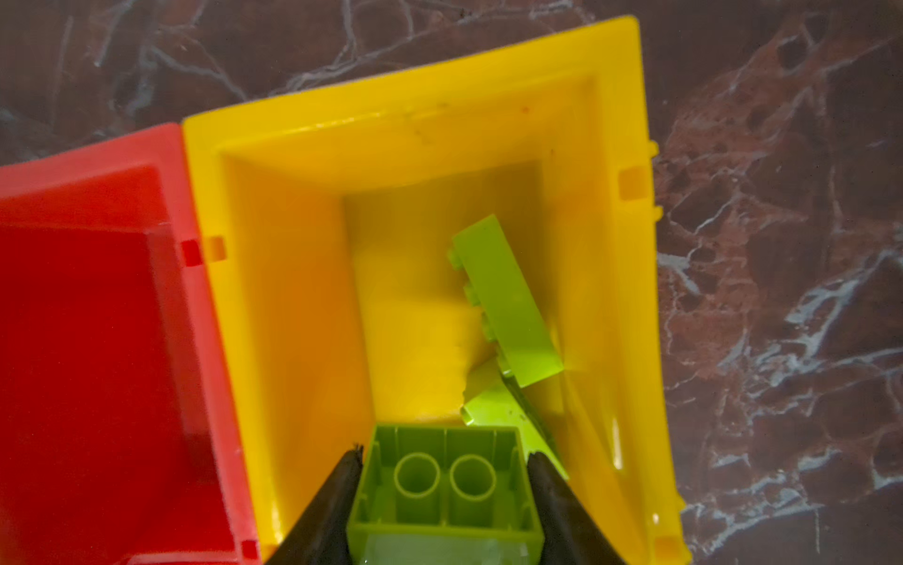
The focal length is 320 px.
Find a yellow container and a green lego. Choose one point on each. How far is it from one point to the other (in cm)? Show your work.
Yellow container: at (327, 336), depth ≈ 13.1 cm
Green lego: at (496, 289), depth ≈ 12.5 cm
Gap across the image ≈ 7.1 cm
Depth gap = 13.1 − 12.5 = 0.6 cm
Total distance = √(gap across the image² + depth gap²) = √(7.1² + 0.6²) = 7.1 cm
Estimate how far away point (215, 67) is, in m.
0.168
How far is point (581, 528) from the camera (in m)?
0.060
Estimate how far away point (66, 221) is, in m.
0.136
